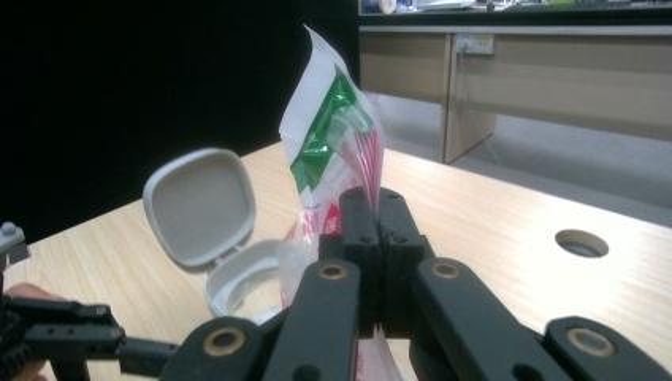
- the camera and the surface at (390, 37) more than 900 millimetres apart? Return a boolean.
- true
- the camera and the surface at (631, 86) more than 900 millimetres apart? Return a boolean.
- true
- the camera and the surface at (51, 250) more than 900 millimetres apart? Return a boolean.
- false
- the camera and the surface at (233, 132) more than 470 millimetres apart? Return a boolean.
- true
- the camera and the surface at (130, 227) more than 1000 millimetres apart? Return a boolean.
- false
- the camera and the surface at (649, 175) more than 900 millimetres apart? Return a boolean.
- true
